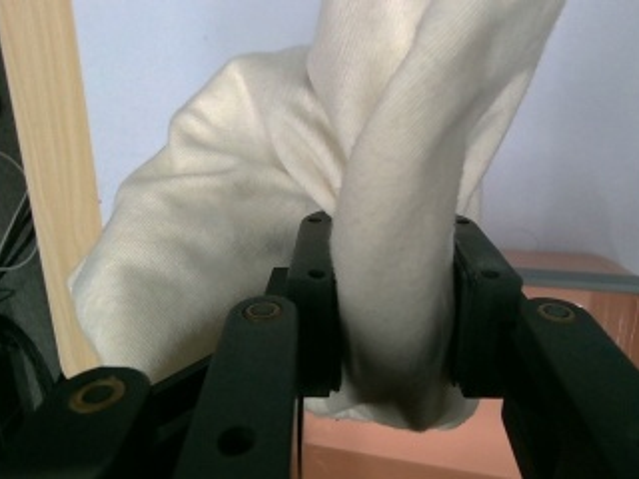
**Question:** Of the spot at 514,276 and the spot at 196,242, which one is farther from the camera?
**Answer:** The spot at 196,242.

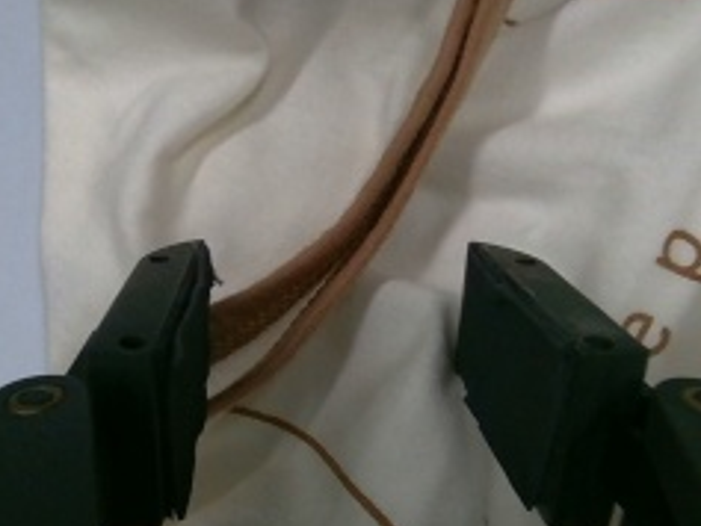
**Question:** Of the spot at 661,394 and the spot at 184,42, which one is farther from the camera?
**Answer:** The spot at 184,42.

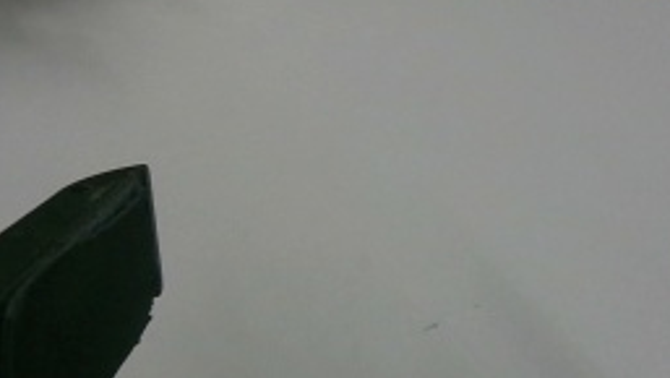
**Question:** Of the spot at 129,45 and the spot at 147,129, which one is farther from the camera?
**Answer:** The spot at 129,45.

